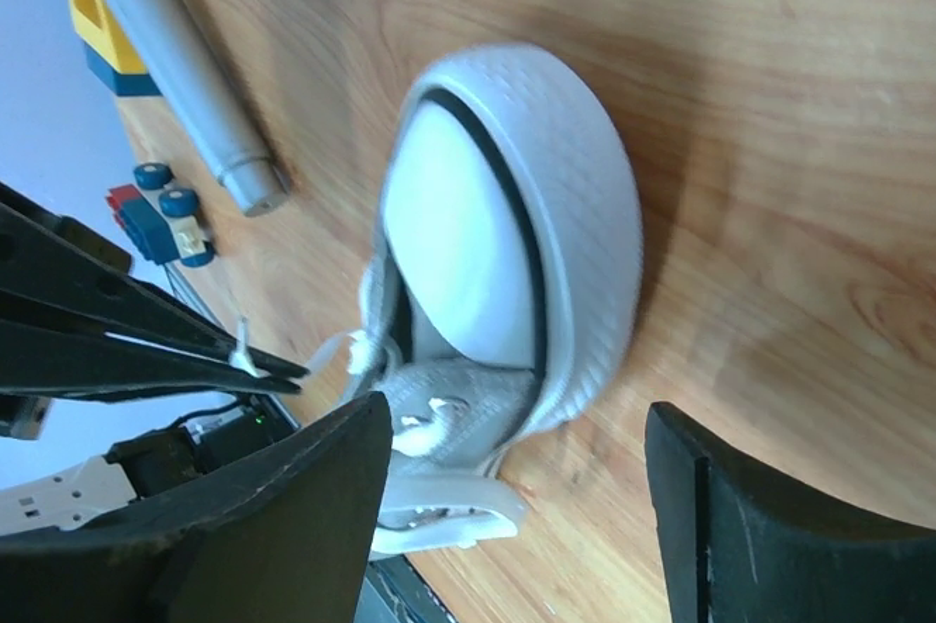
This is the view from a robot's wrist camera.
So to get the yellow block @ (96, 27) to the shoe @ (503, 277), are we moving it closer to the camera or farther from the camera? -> closer
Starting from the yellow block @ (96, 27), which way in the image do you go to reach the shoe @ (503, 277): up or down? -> down
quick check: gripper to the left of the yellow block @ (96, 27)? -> No
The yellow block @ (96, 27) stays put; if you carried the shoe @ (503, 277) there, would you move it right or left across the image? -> left
